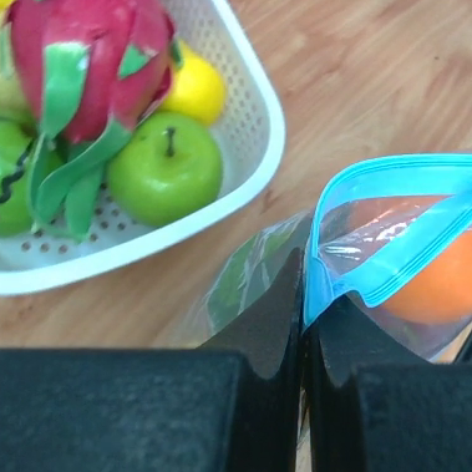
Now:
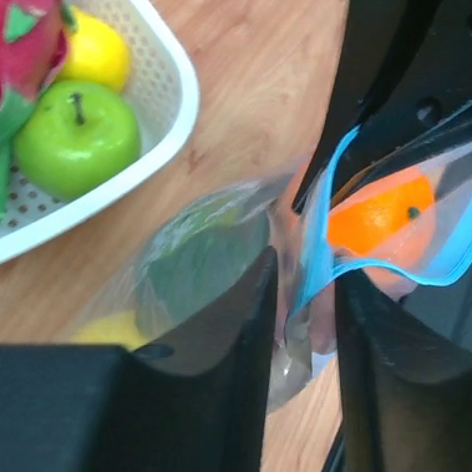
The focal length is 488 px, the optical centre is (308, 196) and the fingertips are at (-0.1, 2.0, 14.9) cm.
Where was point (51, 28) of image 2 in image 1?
[160, 65]
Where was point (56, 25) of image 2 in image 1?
[165, 62]
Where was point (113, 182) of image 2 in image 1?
[192, 219]
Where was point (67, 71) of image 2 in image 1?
[167, 104]
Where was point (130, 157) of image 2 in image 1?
[210, 193]
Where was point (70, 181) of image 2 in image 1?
[152, 208]
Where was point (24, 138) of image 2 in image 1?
[117, 164]
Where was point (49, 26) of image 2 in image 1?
[158, 64]
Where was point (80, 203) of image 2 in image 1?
[158, 235]
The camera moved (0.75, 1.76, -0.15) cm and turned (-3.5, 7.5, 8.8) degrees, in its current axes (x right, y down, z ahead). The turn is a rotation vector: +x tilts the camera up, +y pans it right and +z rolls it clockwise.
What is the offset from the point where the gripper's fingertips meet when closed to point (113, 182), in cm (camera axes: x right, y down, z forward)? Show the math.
In image 1: (192, 219)
Lens distortion: small
Without the rotation = (192, 219) rotated by (3.5, -7.5, -8.8) degrees = (125, 213)
Disparity in y = 213 - 182 = 31 px
Pixels from centre = 213 - 196 = 17 px
Depth = (focal length * move down - pixels from centre * move ahead) / disparity = (488 * 1.76 - 17 * (-0.15)) / 31 = (858.88 - (-2.55)) / 31 = 861.43 / 31 = 27.8 cm
Right of the camera = (x - centre x) * depth / focal length = (113 - 308) * 27.8 / 488 = -11.1 cm
Down from the camera = (y - centre y) * depth / focal length = (182 - 196) * 27.8 / 488 = -0.8 cm
Offset = (right, down, depth) - fingertips = (-11.1, -0.8, 27.8) - (-0.1, 2.0, 14.9) = (-11.0, -2.8, 12.9) cm
If I closed now, would that point be between the fingertips? no
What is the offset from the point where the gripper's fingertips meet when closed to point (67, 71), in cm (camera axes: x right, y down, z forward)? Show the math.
In image 1: (167, 104)
Lens distortion: small
Without the rotation = (167, 104) rotated by (3.5, -7.5, -8.8) degrees = (77, 97)
Disparity in y = 97 - 71 = 26 px
Pixels from centre = 97 - 196 = -99 px
Depth = (focal length * move down - pixels from centre * move ahead) / disparity = (488 * 1.76 - (-99) * (-0.15)) / 26 = (858.88 - 14.85) / 26 = 844.03 / 26 = 32.5 cm
Right of the camera ~ -16.2 cm
Down from the camera ~ -8.4 cm
Offset = (right, down, depth) - fingertips = (-16.2, -8.4, 32.5) - (-0.1, 2.0, 14.9) = (-16.1, -10.4, 17.6) cm
If I closed now, would that point be between the fingertips? no
